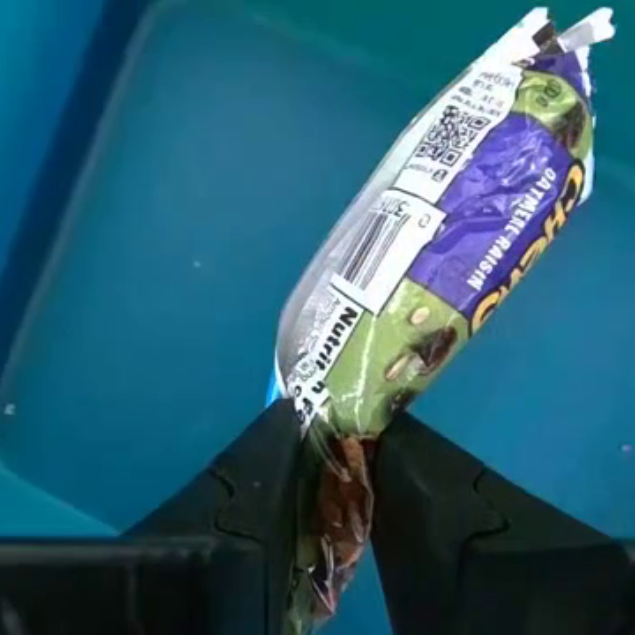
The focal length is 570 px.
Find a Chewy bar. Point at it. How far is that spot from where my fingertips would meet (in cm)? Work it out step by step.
Where the fingertips would meet: pixel (329, 423), depth ≈ 11.0 cm
Chewy bar: pixel (477, 187), depth ≈ 8.7 cm
Ahead = object depth − fingertip depth = 8.7 − 11.0 = -2.3 cm
Right of the fingertips ≈ 2.0 cm
Down from the fingertips ≈ -4.0 cm
Straight-line distance = √(ahead² + right² + down²) = √((-2.3)² + 2.0² + (-4.0)²) = 5.0 cm
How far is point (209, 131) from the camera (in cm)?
16.7
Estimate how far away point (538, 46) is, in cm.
8.8
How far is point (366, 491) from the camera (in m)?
0.087
